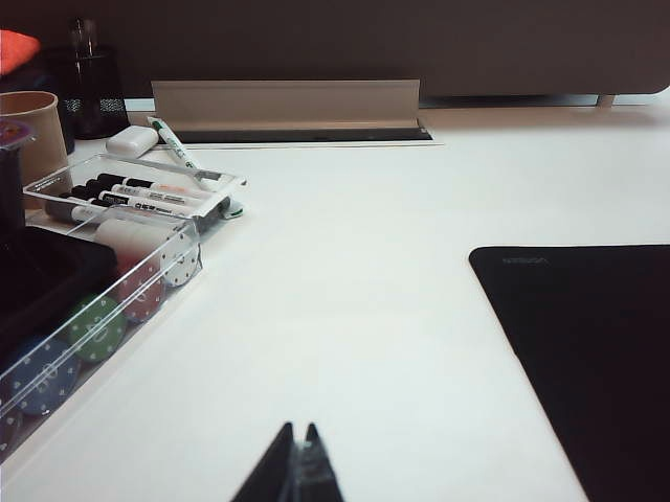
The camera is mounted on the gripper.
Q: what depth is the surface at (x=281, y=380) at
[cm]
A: approx. 28.0 cm
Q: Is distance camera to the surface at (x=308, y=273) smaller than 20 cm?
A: no
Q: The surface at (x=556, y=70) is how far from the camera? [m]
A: approx. 0.708 m
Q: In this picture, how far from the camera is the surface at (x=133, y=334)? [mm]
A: approx. 309 mm
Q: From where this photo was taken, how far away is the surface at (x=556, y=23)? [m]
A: approx. 0.668 m
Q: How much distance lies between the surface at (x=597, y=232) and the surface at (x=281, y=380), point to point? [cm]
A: approx. 31.5 cm
